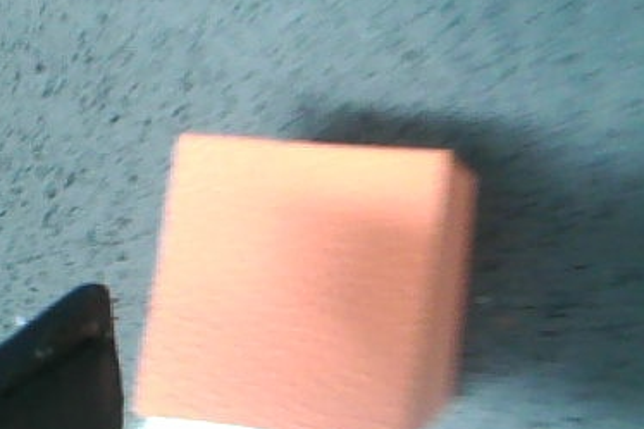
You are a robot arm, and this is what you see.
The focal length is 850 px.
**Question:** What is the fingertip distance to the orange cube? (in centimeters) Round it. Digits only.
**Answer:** 6

